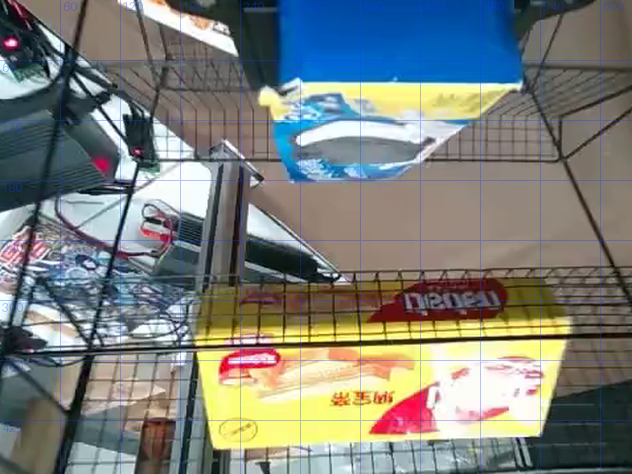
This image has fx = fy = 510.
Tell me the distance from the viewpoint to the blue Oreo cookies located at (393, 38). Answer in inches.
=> The range from the camera to the blue Oreo cookies located at (393, 38) is 4.4 inches.
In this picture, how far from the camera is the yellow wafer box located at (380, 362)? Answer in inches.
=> From the viewpoint of this photo, the yellow wafer box located at (380, 362) is 10.8 inches away.
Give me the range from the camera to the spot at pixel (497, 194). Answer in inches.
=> From the lens, the spot at pixel (497, 194) is about 29.9 inches away.
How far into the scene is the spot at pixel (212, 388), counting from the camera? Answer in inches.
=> The depth at the spot at pixel (212, 388) is 10.9 inches.
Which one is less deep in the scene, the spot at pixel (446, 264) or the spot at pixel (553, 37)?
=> In the comparison between the spot at pixel (446, 264) and the spot at pixel (553, 37), the closer to the camera is the spot at pixel (553, 37).
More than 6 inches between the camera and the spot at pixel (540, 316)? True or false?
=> true
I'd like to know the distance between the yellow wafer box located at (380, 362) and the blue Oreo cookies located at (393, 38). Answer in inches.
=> Between the yellow wafer box located at (380, 362) and the blue Oreo cookies located at (393, 38), the distance is 7.8 inches.
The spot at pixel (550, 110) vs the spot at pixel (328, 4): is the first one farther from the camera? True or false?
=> true
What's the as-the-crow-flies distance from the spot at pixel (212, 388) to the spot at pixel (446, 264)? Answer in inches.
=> The 3D distance between the spot at pixel (212, 388) and the spot at pixel (446, 264) comes to 27.1 inches.
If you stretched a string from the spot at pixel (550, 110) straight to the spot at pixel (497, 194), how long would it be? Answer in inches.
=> The spot at pixel (497, 194) lies at a distance from the spot at pixel (550, 110) of about 6.4 inches.
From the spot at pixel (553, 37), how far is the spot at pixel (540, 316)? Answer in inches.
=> Straight-line distance, the spot at pixel (553, 37) to the spot at pixel (540, 316): 16.5 inches.
